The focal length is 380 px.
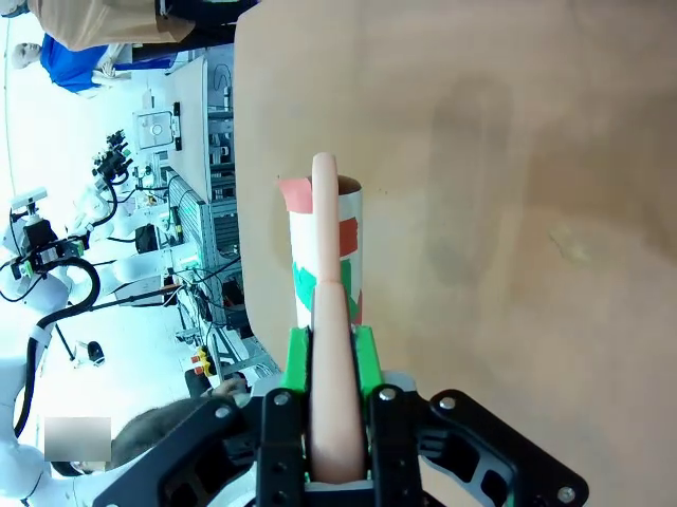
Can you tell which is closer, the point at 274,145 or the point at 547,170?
the point at 547,170

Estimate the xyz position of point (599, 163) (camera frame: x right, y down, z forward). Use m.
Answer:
(0.138, -0.052, 0.166)

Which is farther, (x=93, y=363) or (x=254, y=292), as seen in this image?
(x=93, y=363)

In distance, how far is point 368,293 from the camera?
0.377 meters

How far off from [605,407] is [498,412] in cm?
9.2

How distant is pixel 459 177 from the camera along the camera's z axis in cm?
25.3

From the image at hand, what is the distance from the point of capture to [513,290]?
234 mm

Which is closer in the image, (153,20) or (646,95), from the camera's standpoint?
(646,95)

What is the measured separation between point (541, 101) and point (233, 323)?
176.7 centimetres

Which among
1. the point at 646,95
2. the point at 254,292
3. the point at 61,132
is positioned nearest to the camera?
the point at 646,95

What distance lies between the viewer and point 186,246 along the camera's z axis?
1.654 metres

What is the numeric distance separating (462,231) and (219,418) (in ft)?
0.693

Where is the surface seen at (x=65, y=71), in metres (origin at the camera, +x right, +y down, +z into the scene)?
(-1.577, -1.090, 1.604)

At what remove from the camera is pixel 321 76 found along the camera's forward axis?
14.67 inches

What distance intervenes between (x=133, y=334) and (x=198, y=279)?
2850mm

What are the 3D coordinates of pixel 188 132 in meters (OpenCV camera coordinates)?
(-0.718, -0.612, 1.669)

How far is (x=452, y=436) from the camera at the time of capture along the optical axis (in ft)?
0.325

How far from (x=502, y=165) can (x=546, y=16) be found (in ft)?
0.325

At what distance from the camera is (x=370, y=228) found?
1.163ft

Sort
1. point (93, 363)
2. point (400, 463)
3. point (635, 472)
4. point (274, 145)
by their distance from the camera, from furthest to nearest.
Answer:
point (93, 363) → point (274, 145) → point (635, 472) → point (400, 463)

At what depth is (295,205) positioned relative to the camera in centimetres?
18.8

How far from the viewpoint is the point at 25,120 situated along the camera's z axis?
11.070 feet

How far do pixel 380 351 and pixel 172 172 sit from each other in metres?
2.270
